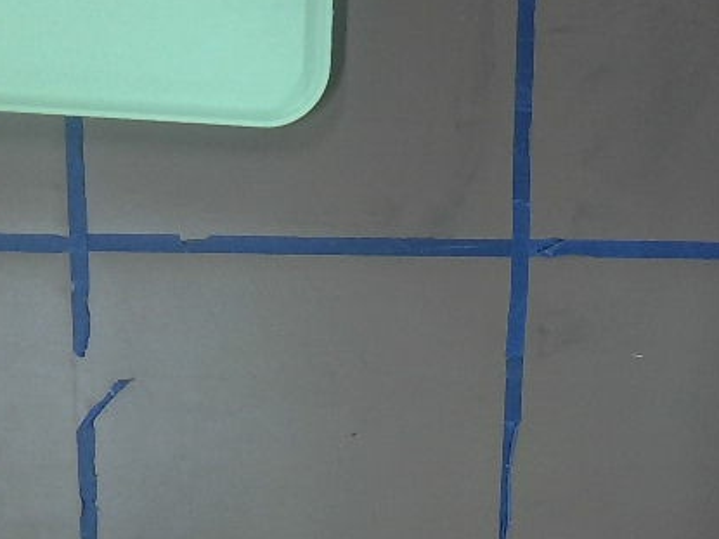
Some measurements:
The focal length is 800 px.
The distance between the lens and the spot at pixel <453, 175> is 44.6 cm.
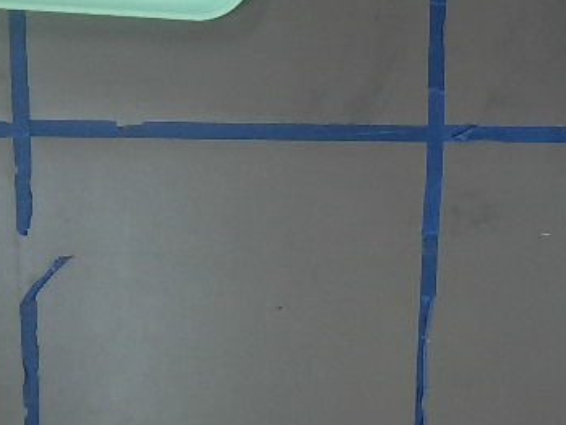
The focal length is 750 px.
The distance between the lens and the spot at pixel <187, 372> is 47.2 cm.
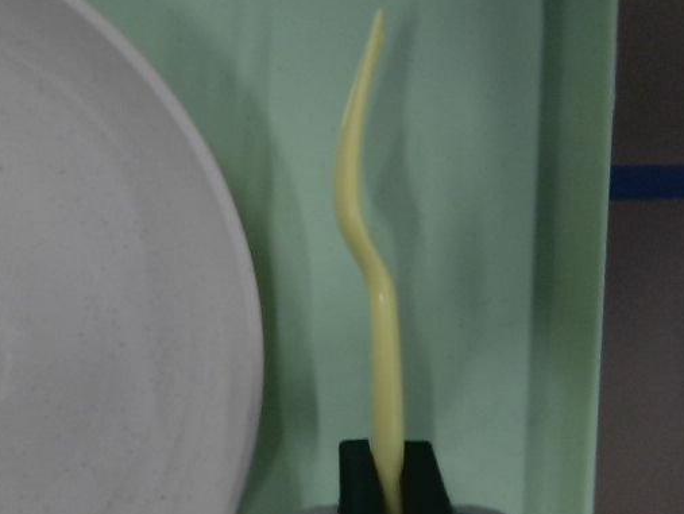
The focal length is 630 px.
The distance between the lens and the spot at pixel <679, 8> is 17.8 cm.
